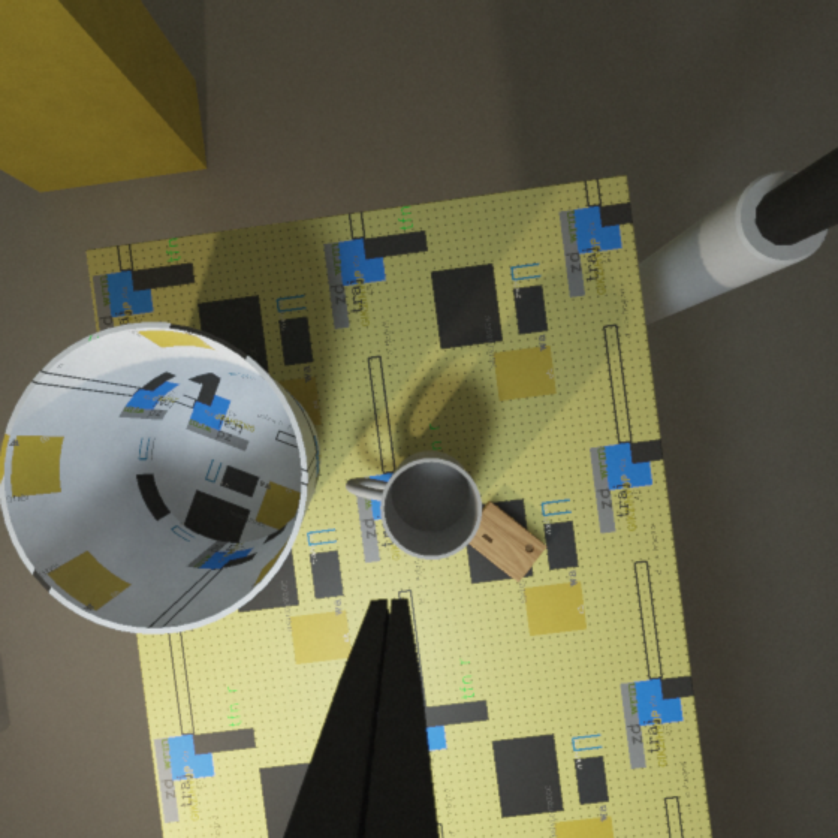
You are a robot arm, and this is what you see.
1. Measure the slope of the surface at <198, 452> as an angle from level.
0°
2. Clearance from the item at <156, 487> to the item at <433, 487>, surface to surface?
1.1 inches
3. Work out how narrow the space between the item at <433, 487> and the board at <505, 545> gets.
0.4 inches
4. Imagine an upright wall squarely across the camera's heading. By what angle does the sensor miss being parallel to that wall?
89°
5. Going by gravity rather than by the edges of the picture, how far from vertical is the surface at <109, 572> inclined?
9°
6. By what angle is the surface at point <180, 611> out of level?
81°
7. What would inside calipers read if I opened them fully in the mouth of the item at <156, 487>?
8.4 inches
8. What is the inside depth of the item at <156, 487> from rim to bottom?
5.4 inches
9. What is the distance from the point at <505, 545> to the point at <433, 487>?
3.6 inches
